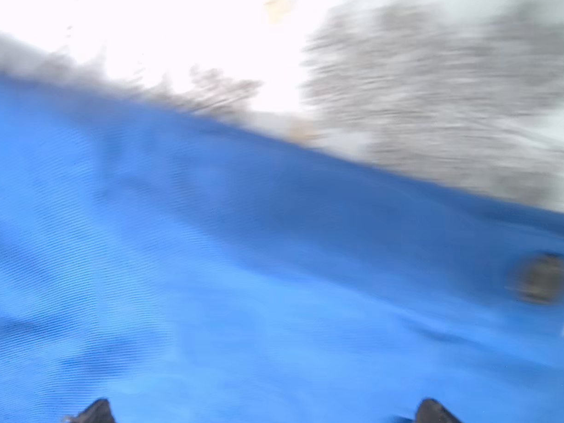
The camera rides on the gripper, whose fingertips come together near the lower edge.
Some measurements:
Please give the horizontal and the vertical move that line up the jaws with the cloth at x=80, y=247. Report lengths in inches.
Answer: 3.4 in left, 0.9 in up
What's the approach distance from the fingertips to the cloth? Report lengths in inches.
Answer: ~2.4 in
